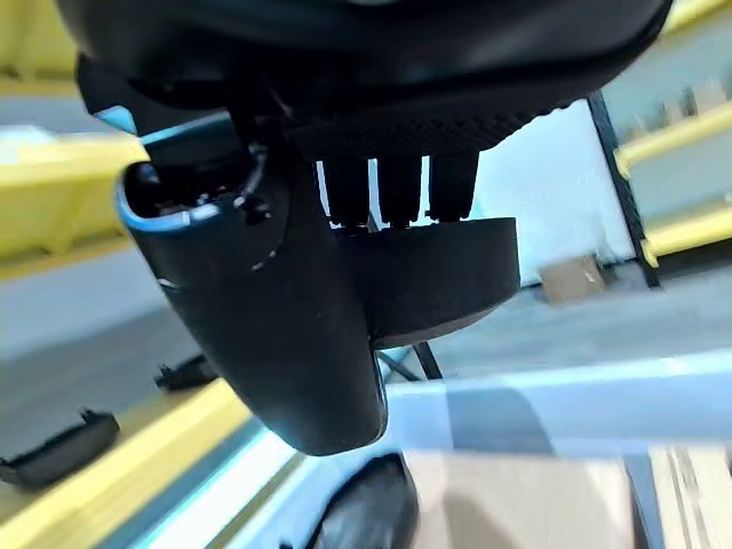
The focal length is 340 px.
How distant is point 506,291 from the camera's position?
0.095 meters

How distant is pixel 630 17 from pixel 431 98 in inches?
1.07

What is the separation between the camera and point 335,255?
0.067 meters

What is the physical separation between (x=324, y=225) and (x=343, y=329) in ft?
0.068

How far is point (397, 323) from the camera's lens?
81mm

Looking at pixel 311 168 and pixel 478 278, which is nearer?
pixel 311 168

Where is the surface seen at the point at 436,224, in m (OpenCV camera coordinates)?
(0.018, -0.015, 0.087)

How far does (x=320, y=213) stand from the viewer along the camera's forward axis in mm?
64

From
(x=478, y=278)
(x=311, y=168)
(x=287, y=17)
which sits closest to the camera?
(x=287, y=17)

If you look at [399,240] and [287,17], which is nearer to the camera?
[287,17]

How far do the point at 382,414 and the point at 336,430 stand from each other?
14 mm

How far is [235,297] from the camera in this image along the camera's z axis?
0.060m

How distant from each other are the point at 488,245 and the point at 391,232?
0.097 feet

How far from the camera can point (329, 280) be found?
0.065 metres

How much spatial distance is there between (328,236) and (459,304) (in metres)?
0.041

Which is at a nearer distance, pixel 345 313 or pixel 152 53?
pixel 152 53

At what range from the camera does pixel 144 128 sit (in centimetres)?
5.1

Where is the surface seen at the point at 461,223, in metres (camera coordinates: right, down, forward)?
(0.026, -0.016, 0.090)

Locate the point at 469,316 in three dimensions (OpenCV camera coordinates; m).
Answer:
(0.027, 0.008, 0.089)

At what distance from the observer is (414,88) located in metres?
0.048

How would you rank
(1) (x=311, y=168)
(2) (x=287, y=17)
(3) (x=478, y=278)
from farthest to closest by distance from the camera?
(3) (x=478, y=278)
(1) (x=311, y=168)
(2) (x=287, y=17)

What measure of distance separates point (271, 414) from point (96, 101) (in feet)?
0.210

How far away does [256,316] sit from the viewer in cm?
6.2
